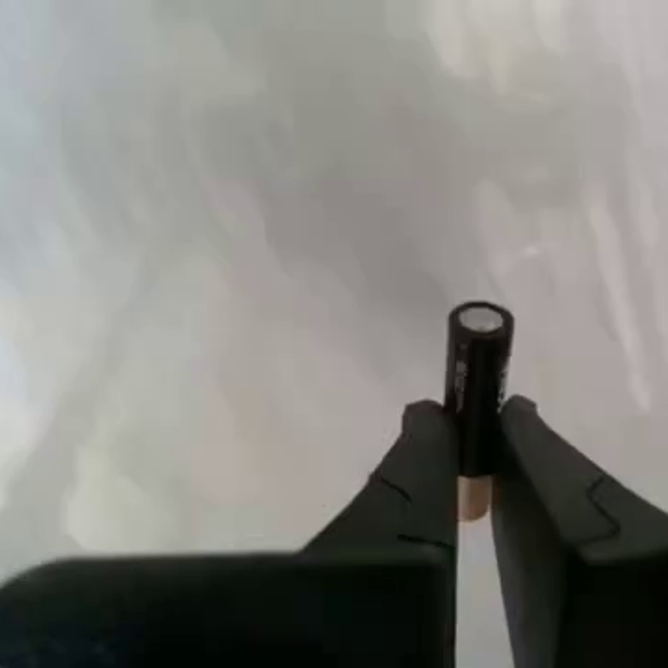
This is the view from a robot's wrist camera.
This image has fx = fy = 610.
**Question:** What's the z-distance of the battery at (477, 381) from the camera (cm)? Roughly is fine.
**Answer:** 9

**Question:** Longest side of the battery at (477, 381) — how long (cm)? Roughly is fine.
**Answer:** 3

